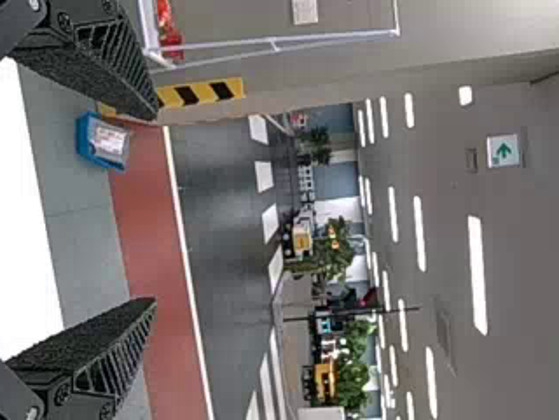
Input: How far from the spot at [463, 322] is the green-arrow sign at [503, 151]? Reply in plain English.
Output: Close to 8.6 feet.
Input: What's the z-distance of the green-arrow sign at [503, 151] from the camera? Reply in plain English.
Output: The green-arrow sign at [503, 151] sits about 9.0 feet away.
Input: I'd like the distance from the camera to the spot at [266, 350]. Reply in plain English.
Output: Maybe 18.7 feet.
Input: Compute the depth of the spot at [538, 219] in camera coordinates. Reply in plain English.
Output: Around 8.7 feet.
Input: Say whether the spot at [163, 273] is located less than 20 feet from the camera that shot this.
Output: yep
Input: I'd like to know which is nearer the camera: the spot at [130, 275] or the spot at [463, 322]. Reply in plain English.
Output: That's the spot at [130, 275].
